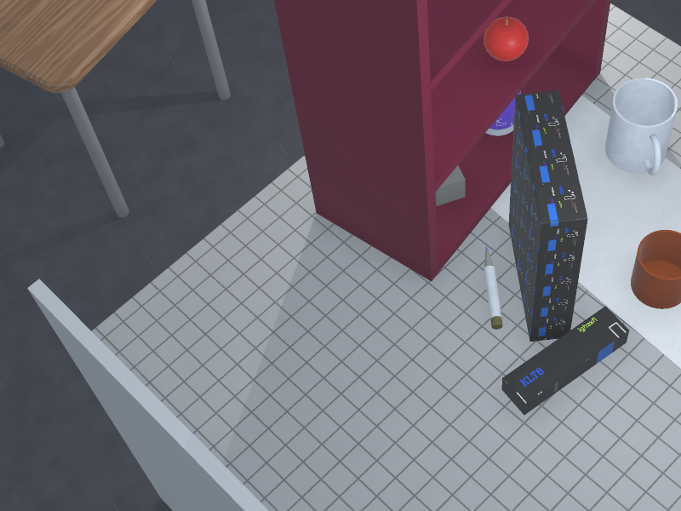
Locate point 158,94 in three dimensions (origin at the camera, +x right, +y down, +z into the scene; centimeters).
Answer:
(-42.8, -37.8, 276.0)

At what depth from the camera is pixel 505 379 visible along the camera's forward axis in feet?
5.121

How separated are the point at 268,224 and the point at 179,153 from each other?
0.944 metres

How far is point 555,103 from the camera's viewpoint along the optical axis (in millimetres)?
1465

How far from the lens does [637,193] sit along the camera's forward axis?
68.50 inches

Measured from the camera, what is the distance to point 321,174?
1663 mm

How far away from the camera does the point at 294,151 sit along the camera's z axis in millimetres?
2636

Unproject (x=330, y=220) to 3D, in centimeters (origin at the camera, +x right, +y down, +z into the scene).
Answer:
(-1.5, -5.3, 176.1)

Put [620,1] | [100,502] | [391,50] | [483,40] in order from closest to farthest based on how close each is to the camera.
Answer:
[391,50]
[483,40]
[100,502]
[620,1]

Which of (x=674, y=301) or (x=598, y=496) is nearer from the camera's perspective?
(x=598, y=496)

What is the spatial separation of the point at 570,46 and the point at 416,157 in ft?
1.675

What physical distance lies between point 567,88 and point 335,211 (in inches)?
16.75

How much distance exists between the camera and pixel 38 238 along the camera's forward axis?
2.576 meters

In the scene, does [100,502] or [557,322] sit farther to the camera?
[100,502]

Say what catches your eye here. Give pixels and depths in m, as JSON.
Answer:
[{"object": "box", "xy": [564, 360], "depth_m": 1.567}, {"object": "marker", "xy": [492, 293], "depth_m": 1.657}, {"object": "mug", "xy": [636, 140], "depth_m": 1.693}]

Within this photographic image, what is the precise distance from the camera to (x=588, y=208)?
5.690ft

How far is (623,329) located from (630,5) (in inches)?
55.35

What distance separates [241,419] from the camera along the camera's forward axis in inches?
63.30
